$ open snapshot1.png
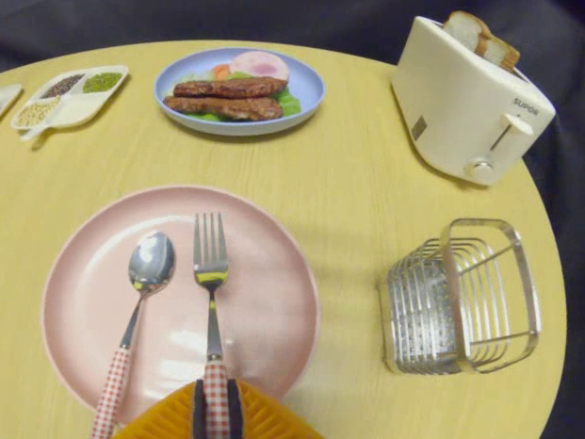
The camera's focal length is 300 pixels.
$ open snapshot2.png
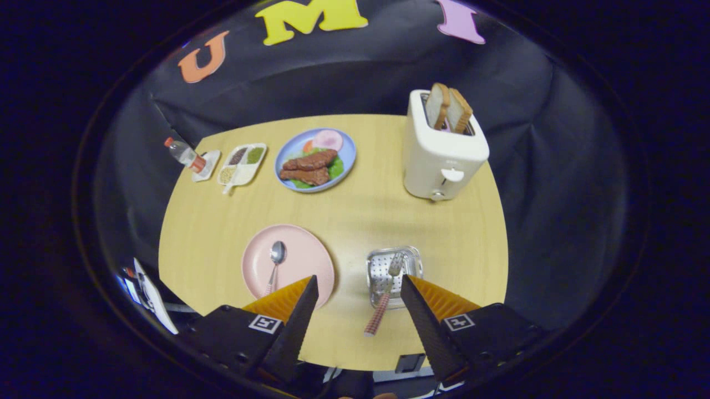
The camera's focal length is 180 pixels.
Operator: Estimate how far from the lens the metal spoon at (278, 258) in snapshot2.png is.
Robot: around 31.1 cm
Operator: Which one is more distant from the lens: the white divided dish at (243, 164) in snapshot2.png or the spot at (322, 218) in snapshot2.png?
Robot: the white divided dish at (243, 164) in snapshot2.png
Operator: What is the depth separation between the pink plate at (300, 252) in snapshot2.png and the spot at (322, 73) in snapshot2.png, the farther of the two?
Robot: around 9.9 cm
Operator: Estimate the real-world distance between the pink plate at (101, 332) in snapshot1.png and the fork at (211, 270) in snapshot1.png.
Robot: around 10.0 cm
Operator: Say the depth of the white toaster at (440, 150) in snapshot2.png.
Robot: around 22.1 cm
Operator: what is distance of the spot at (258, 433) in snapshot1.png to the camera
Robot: around 8.2 cm
